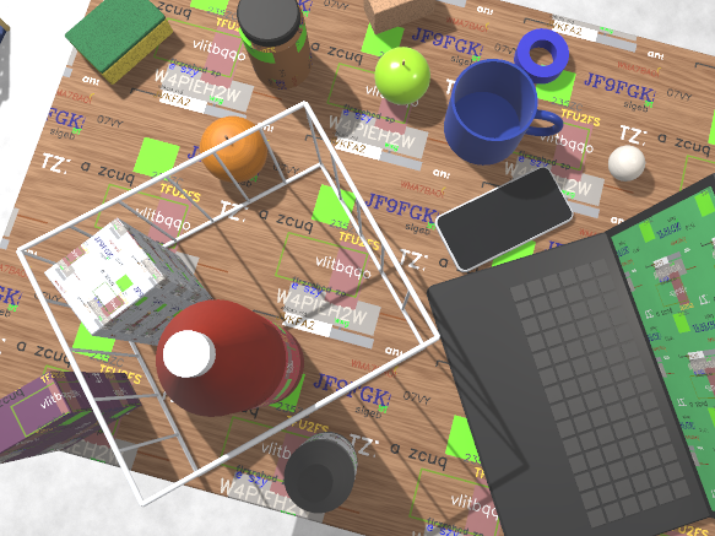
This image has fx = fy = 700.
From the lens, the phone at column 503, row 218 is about 30.4 inches away.
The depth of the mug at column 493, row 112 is 31.4 inches.
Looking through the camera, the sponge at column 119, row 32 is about 31.0 inches away.
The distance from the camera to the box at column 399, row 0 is 30.4 inches.
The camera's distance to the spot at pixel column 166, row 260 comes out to 26.3 inches.
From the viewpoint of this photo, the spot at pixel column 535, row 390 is 29.1 inches away.
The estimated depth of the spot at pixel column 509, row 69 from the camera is 28.8 inches.
